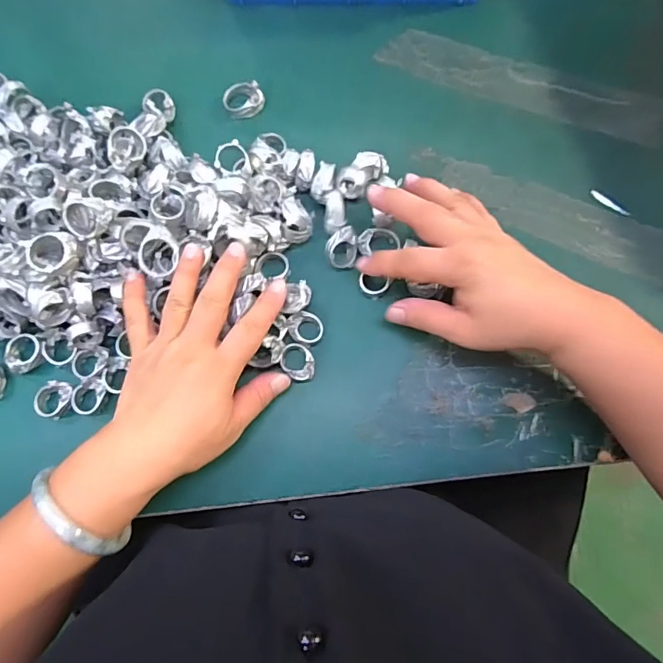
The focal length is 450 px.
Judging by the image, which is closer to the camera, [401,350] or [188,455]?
[188,455]

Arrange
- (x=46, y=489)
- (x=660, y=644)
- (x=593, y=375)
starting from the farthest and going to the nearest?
(x=660, y=644) → (x=593, y=375) → (x=46, y=489)

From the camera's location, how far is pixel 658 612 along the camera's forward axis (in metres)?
0.874

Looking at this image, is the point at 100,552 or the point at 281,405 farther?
the point at 281,405

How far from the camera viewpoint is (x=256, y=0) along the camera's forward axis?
1.338 ft

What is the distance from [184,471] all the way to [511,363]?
0.243m

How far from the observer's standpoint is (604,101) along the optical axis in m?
0.394

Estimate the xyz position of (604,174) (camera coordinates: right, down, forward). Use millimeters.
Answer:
(212, -119, 381)

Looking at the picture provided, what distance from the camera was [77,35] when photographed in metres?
0.426

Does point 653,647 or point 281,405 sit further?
point 653,647

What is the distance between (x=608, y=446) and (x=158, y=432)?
0.305 metres

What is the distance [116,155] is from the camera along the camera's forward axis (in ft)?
1.082

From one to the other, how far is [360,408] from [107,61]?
0.391 metres

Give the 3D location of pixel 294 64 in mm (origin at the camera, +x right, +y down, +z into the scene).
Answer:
(-34, -224, 403)

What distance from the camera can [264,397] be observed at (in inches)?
12.00

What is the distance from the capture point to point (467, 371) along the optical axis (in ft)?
1.109

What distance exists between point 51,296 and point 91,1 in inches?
12.78

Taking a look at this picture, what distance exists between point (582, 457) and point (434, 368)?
0.118 metres

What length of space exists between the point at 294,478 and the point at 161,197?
221 millimetres

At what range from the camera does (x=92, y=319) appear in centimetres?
32.0

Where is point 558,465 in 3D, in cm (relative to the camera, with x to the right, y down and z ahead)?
(15.7, 9.6, 32.2)

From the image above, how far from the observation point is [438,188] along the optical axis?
0.330 metres

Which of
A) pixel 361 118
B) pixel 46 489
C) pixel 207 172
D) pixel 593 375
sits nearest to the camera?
pixel 46 489
